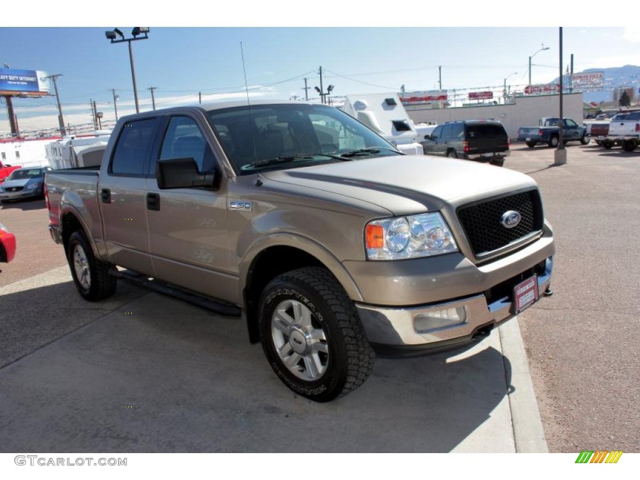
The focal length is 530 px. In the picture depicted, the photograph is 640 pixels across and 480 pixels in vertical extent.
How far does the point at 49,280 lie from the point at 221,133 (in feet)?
14.2

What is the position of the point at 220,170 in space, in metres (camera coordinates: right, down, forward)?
(-0.70, -0.49, 3.75)

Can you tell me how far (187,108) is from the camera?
4215 mm

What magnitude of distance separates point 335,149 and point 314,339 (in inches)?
65.4

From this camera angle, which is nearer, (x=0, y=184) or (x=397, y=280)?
(x=397, y=280)

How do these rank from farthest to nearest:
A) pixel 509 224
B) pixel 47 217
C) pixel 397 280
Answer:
pixel 47 217, pixel 509 224, pixel 397 280

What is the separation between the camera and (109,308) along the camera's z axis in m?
5.59

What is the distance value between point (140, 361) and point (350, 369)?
1.97 m

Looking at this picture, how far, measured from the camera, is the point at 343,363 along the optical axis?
310cm

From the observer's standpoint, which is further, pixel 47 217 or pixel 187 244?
pixel 47 217

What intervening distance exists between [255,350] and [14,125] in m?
81.5

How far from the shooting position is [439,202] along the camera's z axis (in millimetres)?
3010

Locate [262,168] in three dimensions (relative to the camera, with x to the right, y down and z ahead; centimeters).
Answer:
(-41, -51, 378)

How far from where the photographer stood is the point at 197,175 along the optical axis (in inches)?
143

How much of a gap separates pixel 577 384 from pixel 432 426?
1.11 m

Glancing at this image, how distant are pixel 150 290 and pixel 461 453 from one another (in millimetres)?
3033

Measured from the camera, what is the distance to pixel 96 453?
304cm

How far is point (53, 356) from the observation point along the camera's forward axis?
4.40 metres

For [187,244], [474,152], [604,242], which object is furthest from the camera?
[474,152]

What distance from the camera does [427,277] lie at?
2.84 metres

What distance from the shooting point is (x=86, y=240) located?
18.4 ft

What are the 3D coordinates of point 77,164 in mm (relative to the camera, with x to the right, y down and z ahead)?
(-7983, -2476, 17391)
